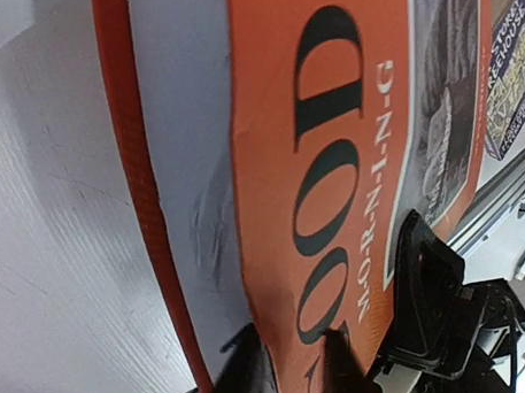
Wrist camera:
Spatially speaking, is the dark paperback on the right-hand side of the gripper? Yes
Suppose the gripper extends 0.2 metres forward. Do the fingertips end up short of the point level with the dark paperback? Yes
